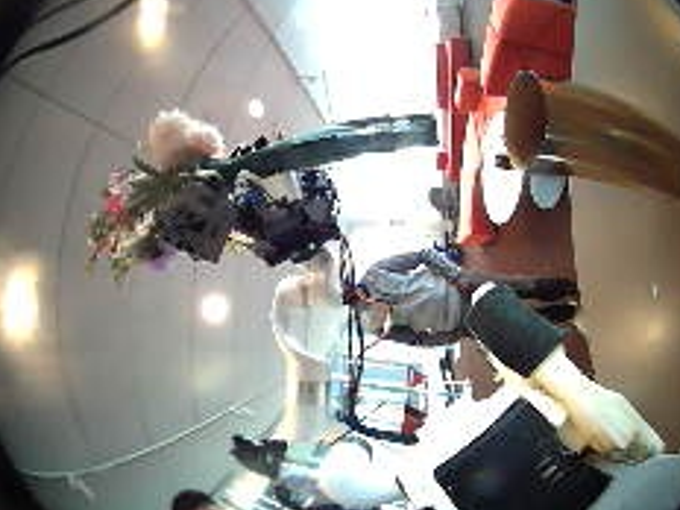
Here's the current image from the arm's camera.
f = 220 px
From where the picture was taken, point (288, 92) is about 2.82m away.
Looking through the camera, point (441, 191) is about 4.10m away.
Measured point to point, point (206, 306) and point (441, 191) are 4.33m apart.
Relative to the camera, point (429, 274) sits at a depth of 1.13m.
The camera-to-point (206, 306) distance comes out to 1.81m.
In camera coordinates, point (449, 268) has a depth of 1.05m.
